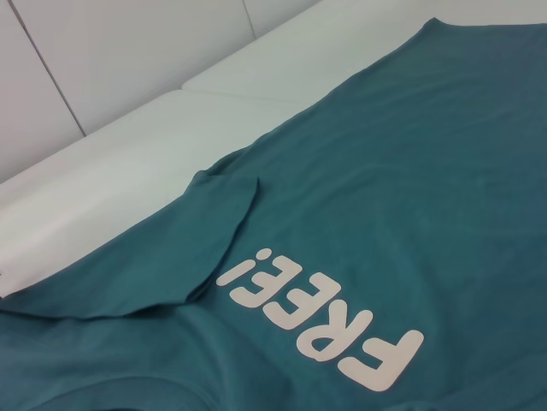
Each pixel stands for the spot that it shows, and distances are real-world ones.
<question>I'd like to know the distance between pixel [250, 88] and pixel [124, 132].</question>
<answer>~20.8 centimeters</answer>
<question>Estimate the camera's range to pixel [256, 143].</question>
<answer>The depth is 59.5 centimeters.</answer>
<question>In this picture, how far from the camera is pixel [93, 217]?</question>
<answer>Approximately 58.7 centimeters.</answer>
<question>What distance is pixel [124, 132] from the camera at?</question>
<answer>80.6 centimeters, roughly.</answer>
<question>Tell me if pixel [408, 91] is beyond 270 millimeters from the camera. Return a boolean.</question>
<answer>true</answer>
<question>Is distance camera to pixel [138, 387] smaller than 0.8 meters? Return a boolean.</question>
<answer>true</answer>
